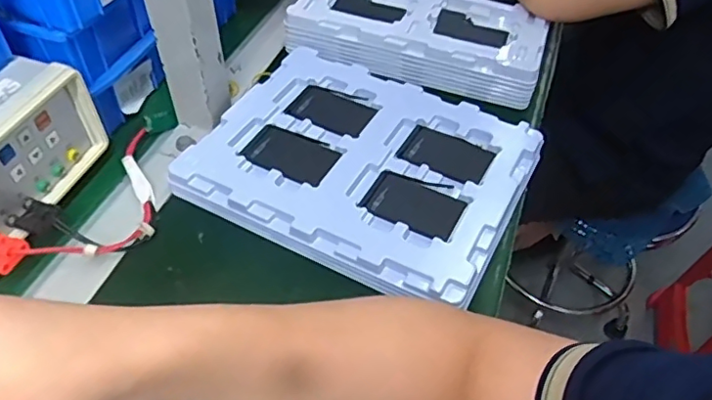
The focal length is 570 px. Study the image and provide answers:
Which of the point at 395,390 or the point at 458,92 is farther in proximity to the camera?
the point at 458,92

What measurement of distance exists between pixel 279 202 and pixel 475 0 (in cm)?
34.8

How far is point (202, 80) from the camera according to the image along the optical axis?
520 millimetres

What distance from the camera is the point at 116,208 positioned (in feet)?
1.667

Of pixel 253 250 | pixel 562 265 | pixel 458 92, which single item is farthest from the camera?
pixel 562 265

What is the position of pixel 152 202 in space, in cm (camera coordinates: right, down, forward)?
(-17.8, 0.3, 50.6)

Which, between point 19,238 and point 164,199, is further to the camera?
point 164,199

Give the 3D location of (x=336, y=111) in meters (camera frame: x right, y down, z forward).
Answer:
(-0.018, -0.087, 0.560)

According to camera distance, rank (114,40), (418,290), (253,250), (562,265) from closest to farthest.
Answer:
(418,290)
(253,250)
(114,40)
(562,265)

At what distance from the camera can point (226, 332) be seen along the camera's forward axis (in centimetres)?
26.0

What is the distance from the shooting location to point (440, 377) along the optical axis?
0.323 m

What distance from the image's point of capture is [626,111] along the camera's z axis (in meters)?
0.766

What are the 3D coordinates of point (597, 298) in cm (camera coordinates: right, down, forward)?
(51.7, 21.2, 119.5)

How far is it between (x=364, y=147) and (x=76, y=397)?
352 mm

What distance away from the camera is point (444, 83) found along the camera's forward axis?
24.09 inches

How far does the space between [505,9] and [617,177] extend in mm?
331

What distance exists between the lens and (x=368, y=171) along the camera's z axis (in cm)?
50.6

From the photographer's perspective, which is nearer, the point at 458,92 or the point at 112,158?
the point at 112,158

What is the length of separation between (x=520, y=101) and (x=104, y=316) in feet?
1.572

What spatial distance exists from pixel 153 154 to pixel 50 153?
92 mm

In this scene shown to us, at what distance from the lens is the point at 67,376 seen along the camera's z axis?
0.702 ft

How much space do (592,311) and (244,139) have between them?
2.868ft

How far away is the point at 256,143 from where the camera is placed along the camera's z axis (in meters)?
0.528
